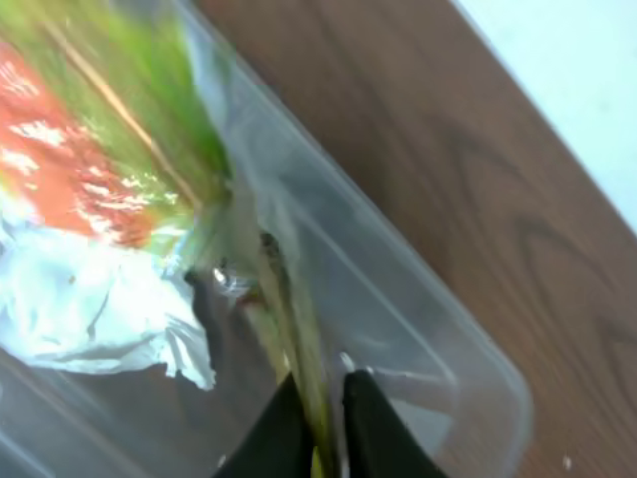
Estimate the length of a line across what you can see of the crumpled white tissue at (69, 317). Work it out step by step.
Physical size ≈ 5.6 cm
Edges: (51, 369), (96, 242)
Size in the image = √((96 − 51)² + (369 − 242)²) = 135 px
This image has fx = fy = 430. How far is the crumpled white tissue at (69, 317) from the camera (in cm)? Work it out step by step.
Distance = focal length × physical size / size in the image = 430 × 5.6 / 135 = 17.8 cm
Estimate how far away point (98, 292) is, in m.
0.18
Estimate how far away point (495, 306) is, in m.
0.30
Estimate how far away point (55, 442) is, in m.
0.18
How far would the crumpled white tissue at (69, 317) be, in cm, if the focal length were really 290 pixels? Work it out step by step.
Distance = focal length × physical size / size in the image = 290 × 5.6 / 135 = 12.0 cm
